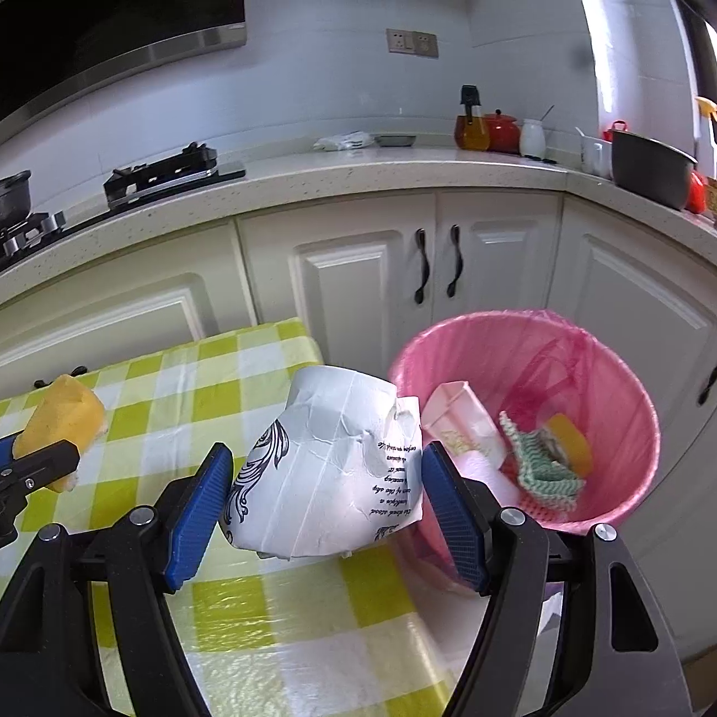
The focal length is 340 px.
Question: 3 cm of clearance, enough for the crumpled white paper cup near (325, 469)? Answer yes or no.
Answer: No

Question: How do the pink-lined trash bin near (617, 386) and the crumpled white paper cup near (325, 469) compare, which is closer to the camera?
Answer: crumpled white paper cup

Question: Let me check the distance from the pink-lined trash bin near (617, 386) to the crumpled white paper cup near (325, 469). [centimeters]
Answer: 30.2

